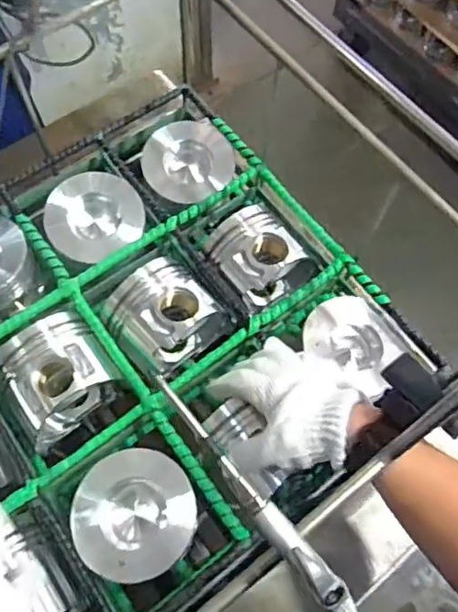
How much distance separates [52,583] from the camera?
0.512 meters

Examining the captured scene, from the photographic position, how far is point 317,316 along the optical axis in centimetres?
60.6

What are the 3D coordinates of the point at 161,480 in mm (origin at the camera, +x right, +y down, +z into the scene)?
(-66, 168, 564)

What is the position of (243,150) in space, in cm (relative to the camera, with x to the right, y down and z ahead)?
(1.7, -19.0, 67.1)

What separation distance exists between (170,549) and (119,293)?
25.3 centimetres

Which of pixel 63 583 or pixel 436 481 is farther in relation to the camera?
pixel 63 583

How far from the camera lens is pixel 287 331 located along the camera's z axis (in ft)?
2.303

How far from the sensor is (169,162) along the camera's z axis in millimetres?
673

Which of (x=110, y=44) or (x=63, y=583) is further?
(x=110, y=44)

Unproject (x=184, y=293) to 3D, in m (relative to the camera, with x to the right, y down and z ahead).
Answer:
(-0.048, -0.015, 0.592)

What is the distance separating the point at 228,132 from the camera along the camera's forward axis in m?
0.676

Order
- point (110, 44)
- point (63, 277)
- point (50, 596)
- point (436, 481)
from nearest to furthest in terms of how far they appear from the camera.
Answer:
point (436, 481)
point (50, 596)
point (63, 277)
point (110, 44)

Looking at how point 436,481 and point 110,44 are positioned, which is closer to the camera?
point 436,481

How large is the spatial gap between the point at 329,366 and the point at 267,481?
121 mm

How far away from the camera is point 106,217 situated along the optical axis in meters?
0.651

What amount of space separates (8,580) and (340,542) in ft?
1.014

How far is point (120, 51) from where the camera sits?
1329 mm

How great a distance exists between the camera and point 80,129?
31.33 inches

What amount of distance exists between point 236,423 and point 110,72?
3.621 feet

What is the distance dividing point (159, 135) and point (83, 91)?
2.665ft

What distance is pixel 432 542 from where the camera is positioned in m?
0.421

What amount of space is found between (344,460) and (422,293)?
951 mm

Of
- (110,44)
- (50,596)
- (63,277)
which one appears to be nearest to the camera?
(50,596)
